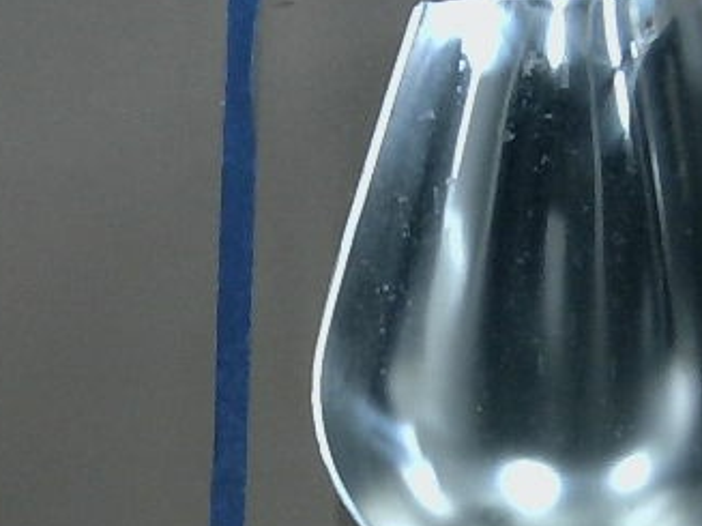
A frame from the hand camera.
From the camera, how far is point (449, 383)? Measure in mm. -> ~237 millimeters
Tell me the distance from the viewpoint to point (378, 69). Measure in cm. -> ~27 centimeters
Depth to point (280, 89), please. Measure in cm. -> ~27 centimeters
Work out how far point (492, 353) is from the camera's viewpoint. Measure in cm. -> ~24 centimeters
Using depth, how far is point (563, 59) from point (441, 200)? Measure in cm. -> ~4 centimeters
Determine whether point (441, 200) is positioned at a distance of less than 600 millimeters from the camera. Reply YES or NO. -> YES
